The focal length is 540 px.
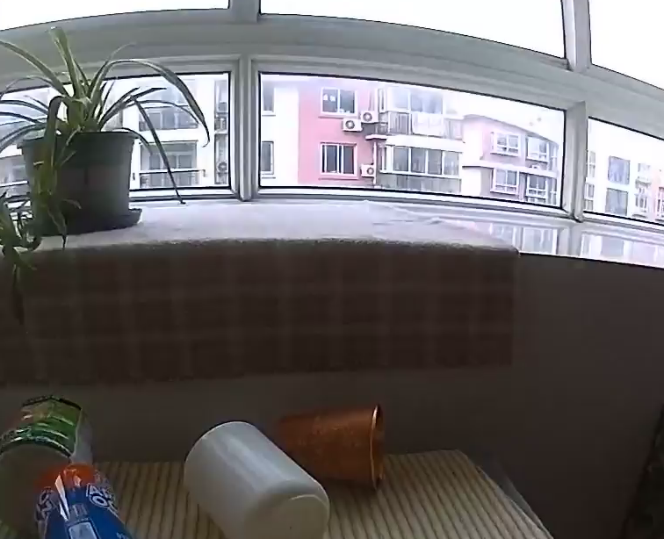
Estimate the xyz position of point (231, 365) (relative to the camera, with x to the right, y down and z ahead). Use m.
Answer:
(-0.096, 0.091, 0.505)

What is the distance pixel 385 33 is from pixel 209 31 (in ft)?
1.36

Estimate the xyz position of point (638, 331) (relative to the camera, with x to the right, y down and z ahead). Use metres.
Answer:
(0.395, 0.058, 0.612)

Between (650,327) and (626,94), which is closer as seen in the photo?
(650,327)

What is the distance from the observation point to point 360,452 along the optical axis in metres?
0.41

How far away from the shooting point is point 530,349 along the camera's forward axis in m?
0.57

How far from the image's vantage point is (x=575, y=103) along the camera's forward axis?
54.77 inches

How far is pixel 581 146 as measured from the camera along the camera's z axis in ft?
4.66

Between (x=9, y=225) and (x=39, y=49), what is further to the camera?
(x=39, y=49)

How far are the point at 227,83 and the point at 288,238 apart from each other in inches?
33.41

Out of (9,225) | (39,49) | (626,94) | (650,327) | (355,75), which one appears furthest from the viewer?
(626,94)

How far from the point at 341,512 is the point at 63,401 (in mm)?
251

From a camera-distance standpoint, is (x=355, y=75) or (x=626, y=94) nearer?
(x=355, y=75)

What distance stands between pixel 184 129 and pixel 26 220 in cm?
85.2

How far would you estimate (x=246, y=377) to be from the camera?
512 millimetres

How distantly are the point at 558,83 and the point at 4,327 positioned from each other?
144.0cm

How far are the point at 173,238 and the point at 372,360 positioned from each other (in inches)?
8.96

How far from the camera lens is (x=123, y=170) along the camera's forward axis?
618 millimetres

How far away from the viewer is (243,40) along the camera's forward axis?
117.4 cm

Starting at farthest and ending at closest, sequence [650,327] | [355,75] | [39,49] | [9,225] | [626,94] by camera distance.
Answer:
[626,94] > [355,75] > [39,49] > [650,327] > [9,225]

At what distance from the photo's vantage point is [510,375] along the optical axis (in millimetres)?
575

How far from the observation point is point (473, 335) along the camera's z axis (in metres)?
0.55

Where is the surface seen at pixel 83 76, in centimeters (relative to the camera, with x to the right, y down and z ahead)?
(-29.4, -25.6, 59.7)
